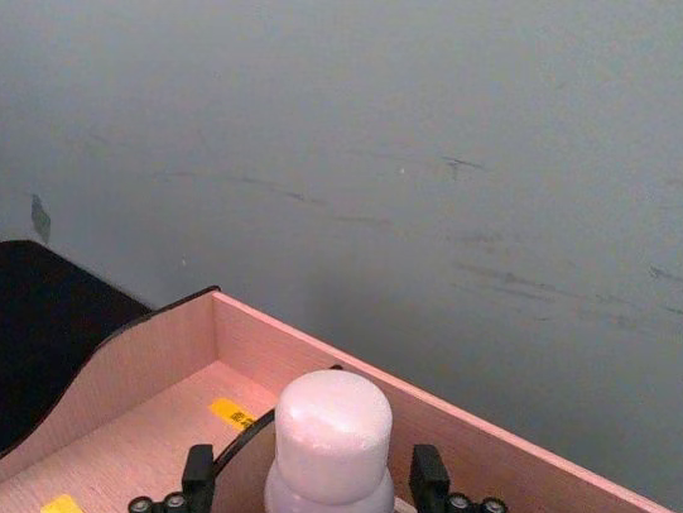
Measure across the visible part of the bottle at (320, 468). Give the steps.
Physical size ≈ 3.7 cm
Endpoints: (272, 468), (386, 468)
Apparent size = 386 - 272 = 114 px
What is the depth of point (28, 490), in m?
0.252
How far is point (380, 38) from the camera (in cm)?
27.8
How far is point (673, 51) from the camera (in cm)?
19.9
